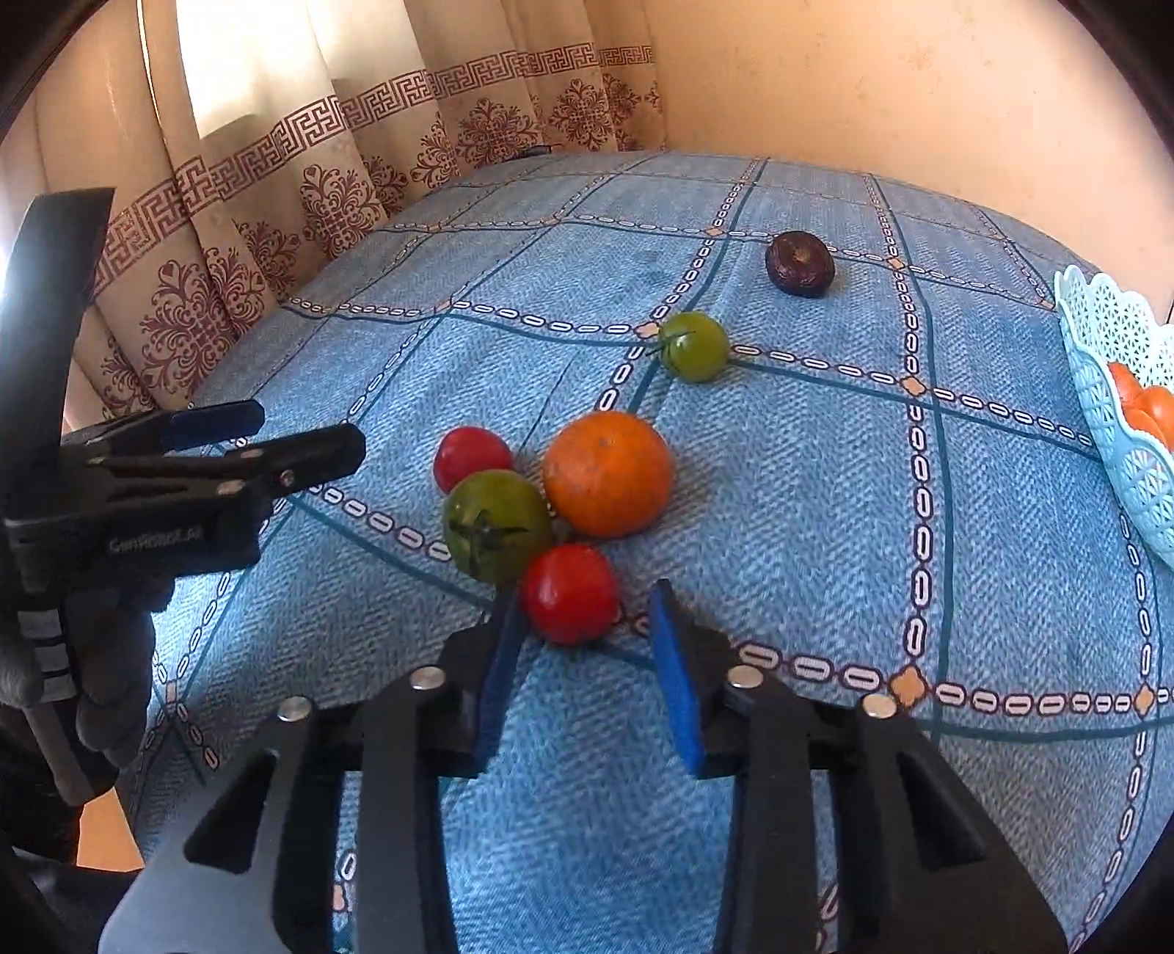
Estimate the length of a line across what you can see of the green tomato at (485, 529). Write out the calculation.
Real size ≈ 3.1 cm
Opposite edges: (446, 543), (547, 509)
Size in pixels = √((547 - 446)² + (543 - 509)²) = 107 px
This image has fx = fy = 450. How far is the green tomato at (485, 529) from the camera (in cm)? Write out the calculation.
Depth = focal length · real size / size in pixels = 450 · 3.1 / 107 = 13.0 cm
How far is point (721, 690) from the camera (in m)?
0.07
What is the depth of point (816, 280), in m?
0.19
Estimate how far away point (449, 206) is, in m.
0.39
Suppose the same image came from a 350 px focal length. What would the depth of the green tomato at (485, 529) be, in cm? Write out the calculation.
Depth = focal length · real size / size in pixels = 350 · 3.1 / 107 = 10.1 cm
